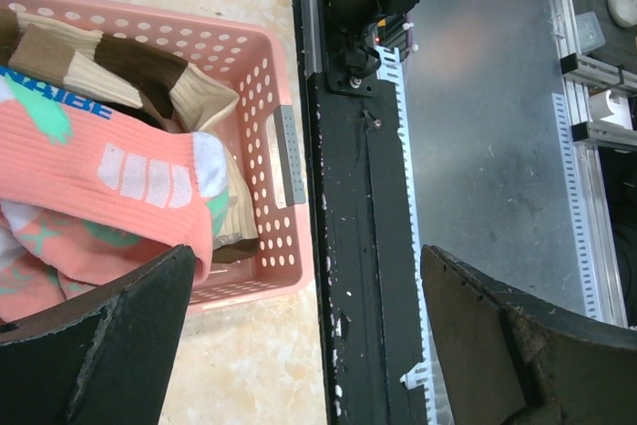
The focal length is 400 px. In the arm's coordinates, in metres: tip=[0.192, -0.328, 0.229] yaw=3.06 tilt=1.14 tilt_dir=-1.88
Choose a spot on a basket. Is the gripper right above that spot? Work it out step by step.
Basket: pixel (233, 50)
Spot straight below the gripper: (195, 277)
Offset right in the picture ≈ 0.009 m
Offset up in the picture ≈ 0.186 m
Picture right, in the arm's axes = (cos(yaw), sin(yaw)) = (cos(3.06), sin(3.06)) = (-0.997, 0.082)
Picture up, in the arm's axes = (-sin(yaw), cos(yaw)) = (-0.082, -0.997)
Move = offset right · picture right + offset up · picture up = 0.009 · (-0.997, 0.082) + 0.186 · (-0.082, -0.997) = (-0.024, -0.185) m
New position = tip + move = (0.192, -0.328) + (-0.024, -0.185) = (0.168, -0.513) m
Distance to move = √((-0.024)² + (-0.185)²) = 0.187 m
Lined up (within 0.02 m)? 0.187 ≥ 0.02, so no
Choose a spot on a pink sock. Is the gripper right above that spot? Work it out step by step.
Pink sock: pixel (67, 158)
Spot straight below the gripper: (195, 277)
Offset right in the picture ≈ -0.095 m
Offset up in the picture ≈ 0.061 m
Picture right, in the arm's axes = (cos(yaw), sin(yaw)) = (cos(3.06), sin(3.06)) = (-0.997, 0.082)
Picture up, in the arm's axes = (-sin(yaw), cos(yaw)) = (-0.082, -0.997)
Move = offset right · picture right + offset up · picture up = -0.095 · (-0.997, 0.082) + 0.061 · (-0.082, -0.997) = (0.090, -0.069) m
New position = tip + move = (0.192, -0.328) + (0.090, -0.069) = (0.282, -0.397) m
Distance to move = √(0.090² + (-0.069)²) = 0.113 m
Lined up (within 0.02 m)? 0.113 ≥ 0.02, so no
